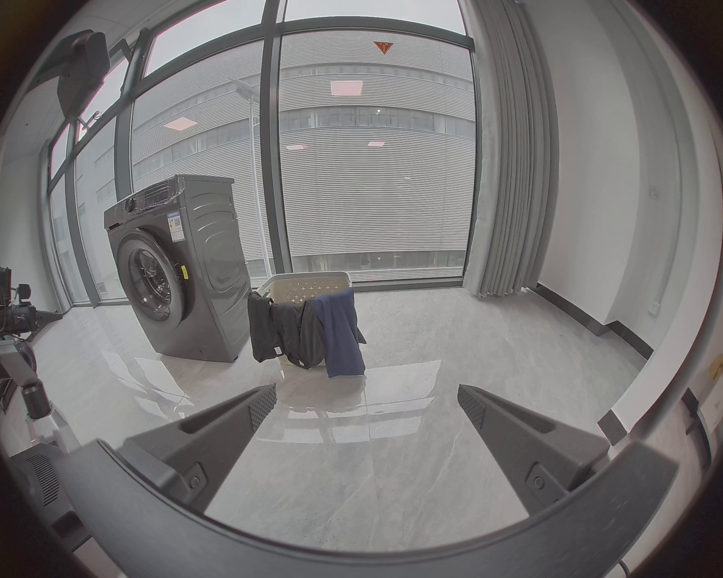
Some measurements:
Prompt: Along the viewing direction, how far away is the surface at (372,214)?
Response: 133.9cm

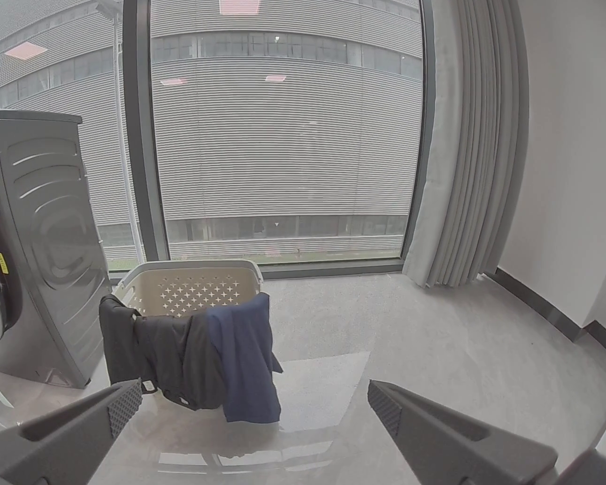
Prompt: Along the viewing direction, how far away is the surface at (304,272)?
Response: 135.3cm

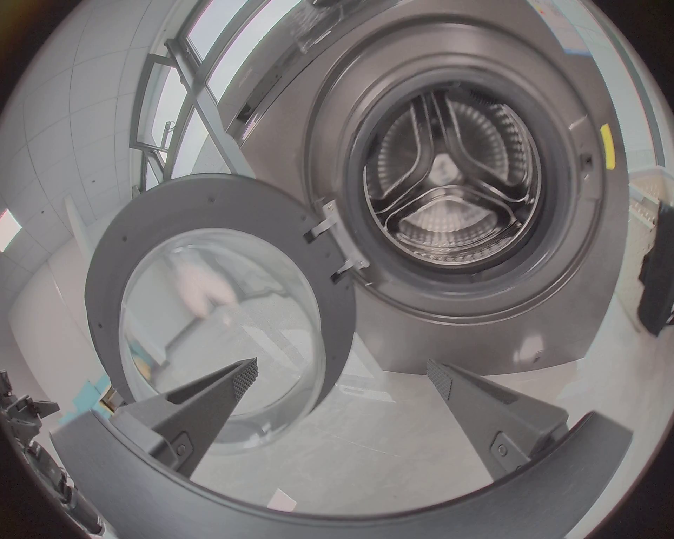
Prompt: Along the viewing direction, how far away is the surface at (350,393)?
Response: 53.8cm

